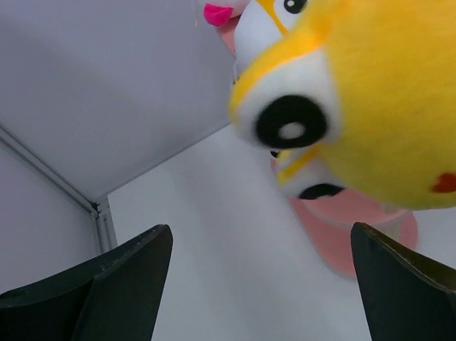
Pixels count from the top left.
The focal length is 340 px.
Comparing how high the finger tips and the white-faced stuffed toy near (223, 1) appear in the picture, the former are lower.
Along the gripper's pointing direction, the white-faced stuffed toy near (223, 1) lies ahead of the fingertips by 15.7 inches.
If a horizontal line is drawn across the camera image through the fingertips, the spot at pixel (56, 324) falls below it.
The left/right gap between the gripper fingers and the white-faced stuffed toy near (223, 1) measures 2.0 inches left.
